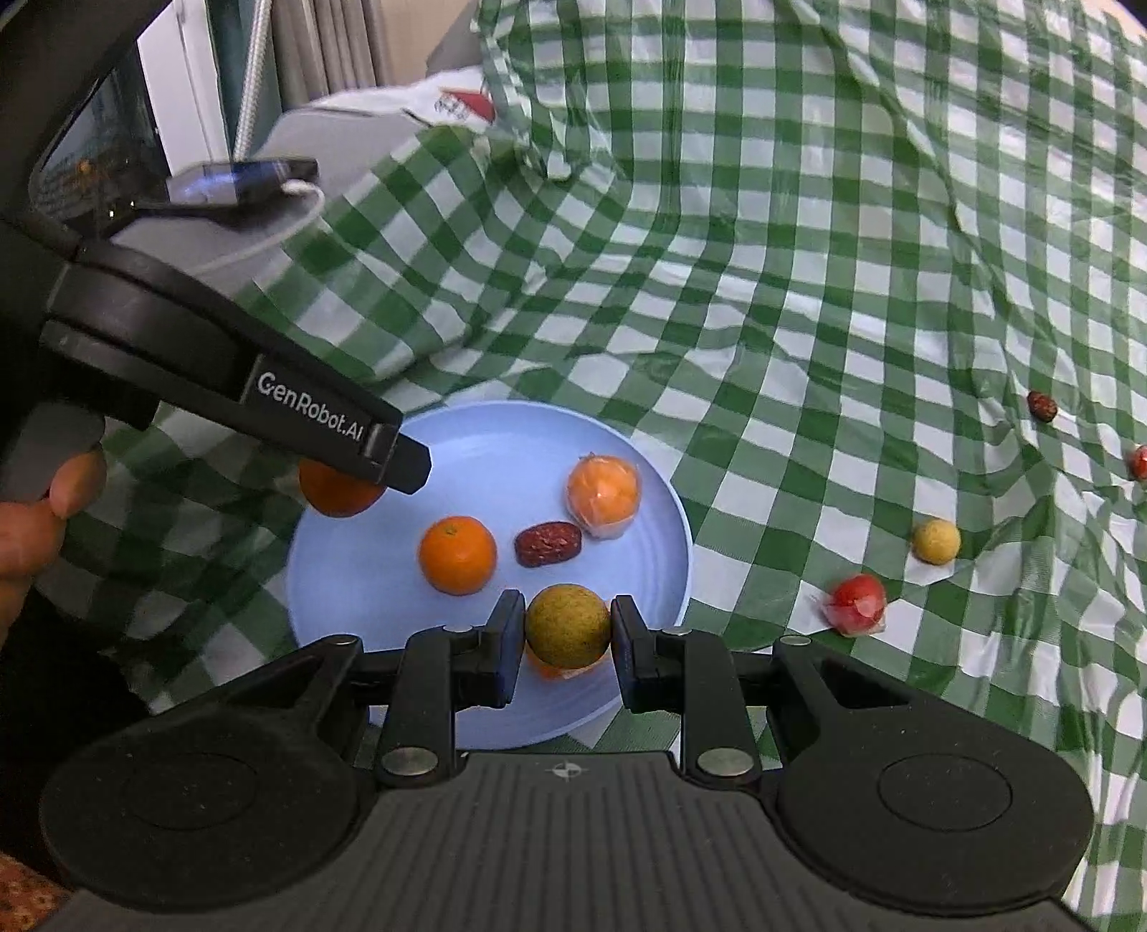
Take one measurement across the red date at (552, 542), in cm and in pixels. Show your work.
True size ≈ 3.4 cm
Edges: (514, 550), (582, 537)
Size in pixels = √((582 - 514)² + (550 - 537)²) = 69 px
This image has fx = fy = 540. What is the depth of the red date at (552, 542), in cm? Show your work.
Depth = focal length · true size / size in pixels = 540 · 3.4 / 69 = 26.6 cm
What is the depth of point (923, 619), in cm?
23.4
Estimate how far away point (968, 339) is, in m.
0.347
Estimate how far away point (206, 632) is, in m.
0.229
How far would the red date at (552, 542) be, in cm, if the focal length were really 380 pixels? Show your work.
Depth = focal length · true size / size in pixels = 380 · 3.4 / 69 = 18.7 cm
